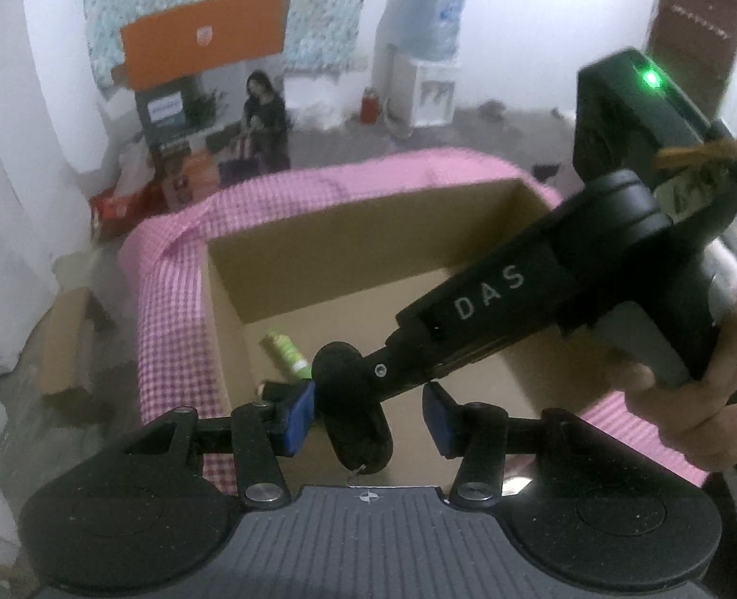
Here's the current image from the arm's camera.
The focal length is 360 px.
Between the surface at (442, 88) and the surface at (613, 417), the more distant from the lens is the surface at (442, 88).
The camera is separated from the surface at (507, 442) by 88 millimetres.
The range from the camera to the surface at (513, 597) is 35 millimetres.
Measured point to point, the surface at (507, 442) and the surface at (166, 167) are 1095 millimetres apart.
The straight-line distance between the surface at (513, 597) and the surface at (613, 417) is 340 millimetres.
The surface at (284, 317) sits 333 millimetres from the camera.
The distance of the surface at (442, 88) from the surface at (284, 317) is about 1549 millimetres.
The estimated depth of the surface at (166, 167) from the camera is 878 millimetres.
